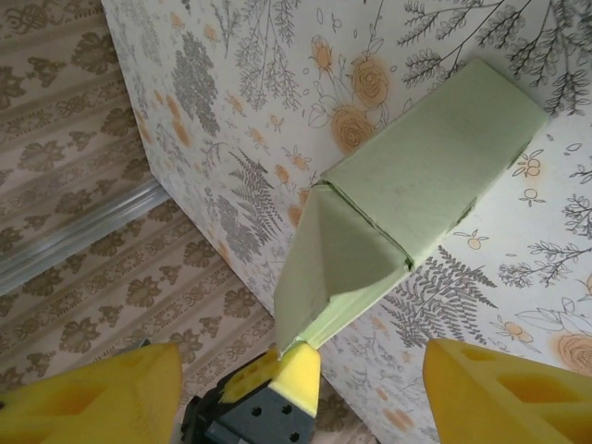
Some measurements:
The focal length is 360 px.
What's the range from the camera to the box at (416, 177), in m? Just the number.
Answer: 0.121
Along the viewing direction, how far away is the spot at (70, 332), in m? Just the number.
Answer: 0.678
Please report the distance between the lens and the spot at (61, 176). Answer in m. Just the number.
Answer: 0.631
